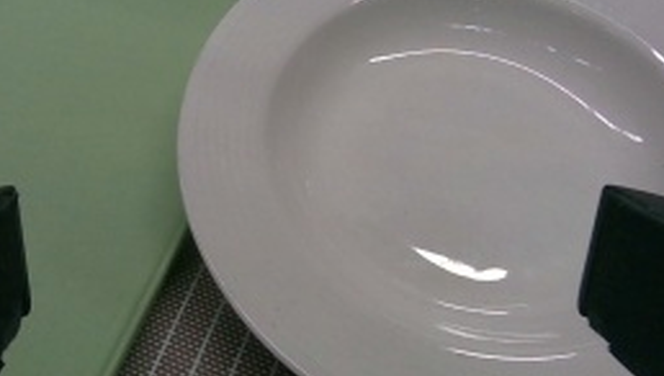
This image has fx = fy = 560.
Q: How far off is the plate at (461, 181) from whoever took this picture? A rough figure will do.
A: It's about 22 centimetres away.
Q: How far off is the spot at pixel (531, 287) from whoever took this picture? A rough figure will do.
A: It's about 20 centimetres away.
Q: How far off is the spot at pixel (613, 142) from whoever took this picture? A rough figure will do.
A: It's about 23 centimetres away.
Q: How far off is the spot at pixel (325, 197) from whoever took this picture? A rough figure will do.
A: It's about 21 centimetres away.
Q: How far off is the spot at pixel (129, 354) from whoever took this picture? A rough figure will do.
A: It's about 18 centimetres away.
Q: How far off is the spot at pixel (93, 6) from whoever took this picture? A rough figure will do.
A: It's about 26 centimetres away.
